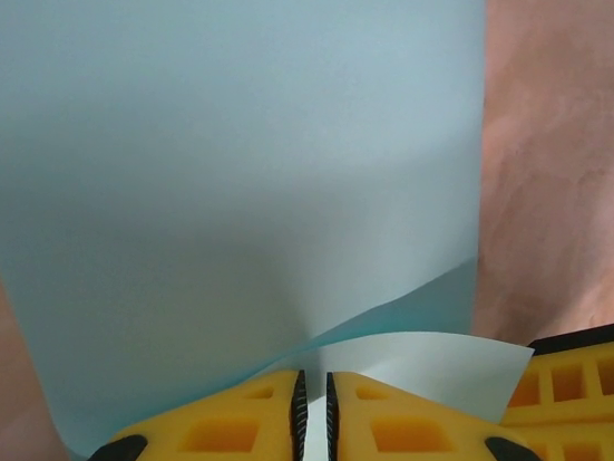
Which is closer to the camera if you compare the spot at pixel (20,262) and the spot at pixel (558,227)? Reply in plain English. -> The spot at pixel (20,262) is in front.
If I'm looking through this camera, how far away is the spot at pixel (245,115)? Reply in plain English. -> 76 millimeters or so.
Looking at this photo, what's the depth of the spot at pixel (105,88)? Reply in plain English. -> It's roughly 63 millimeters from the lens.
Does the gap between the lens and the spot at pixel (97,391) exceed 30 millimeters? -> yes
